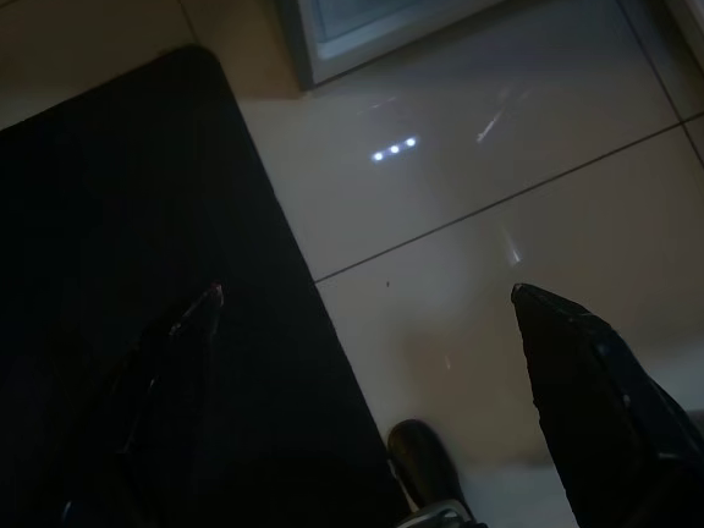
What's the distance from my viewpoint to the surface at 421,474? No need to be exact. 598 mm.
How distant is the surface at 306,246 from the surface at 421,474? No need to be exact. 313 mm.
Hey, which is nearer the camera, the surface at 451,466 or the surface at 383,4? The surface at 383,4.
